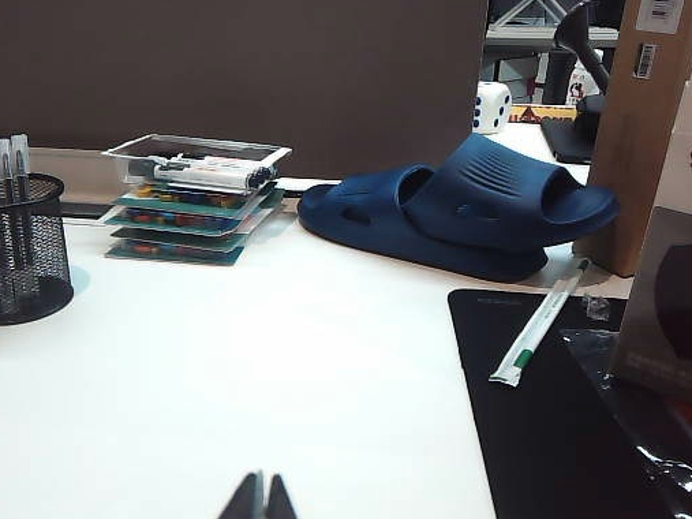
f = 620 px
Question: Checking: how far is the black mat seen at 560,433 from my camera right now, in cm? Round it. Digits only.
Answer: 39

Question: Please report the distance between the lens and the spot at 640,359. Use cm. Round it. Digits only.
Answer: 42

Question: Calculate the distance from the spot at 174,318 to the black mat seen at 560,433. Use cm. Round it. Digits only.
Answer: 30

Question: depth of the spot at 284,226
Use cm. Round it. Digits only.
Answer: 70

Question: closer to camera: the spot at 7,22 or the spot at 563,195?
Answer: spot at 563,195

Question: Compute the norm of the vector from the spot at 284,226 to the spot at 640,359. Use cm. Round it. Digits only.
Answer: 40

Question: What depth would a depth sensor at the camera report for the spot at 201,343, in cm? Round it. Digits only.
Answer: 47

